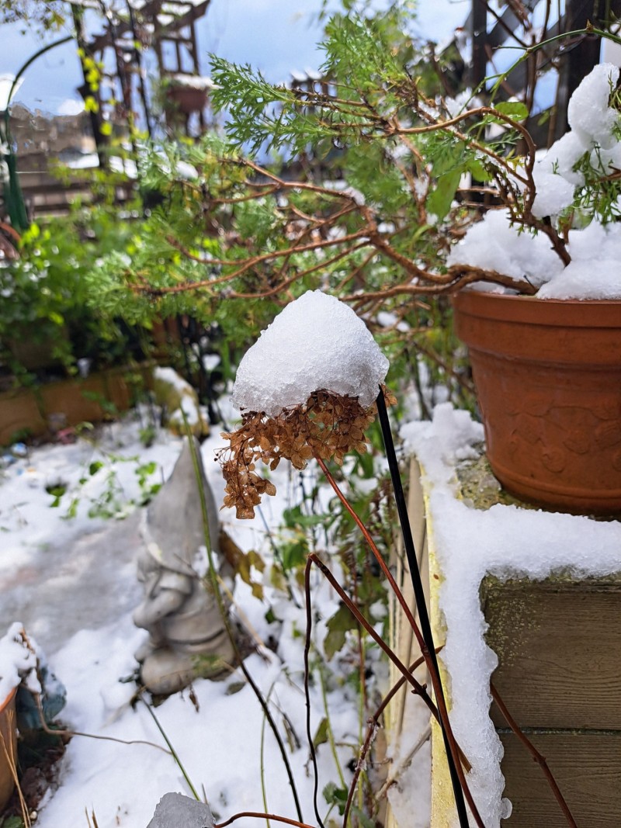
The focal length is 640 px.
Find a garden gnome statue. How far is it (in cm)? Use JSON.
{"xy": [178, 583], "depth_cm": 98.2}
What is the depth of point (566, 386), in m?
0.546
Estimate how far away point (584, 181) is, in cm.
54.0
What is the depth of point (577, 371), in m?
0.537
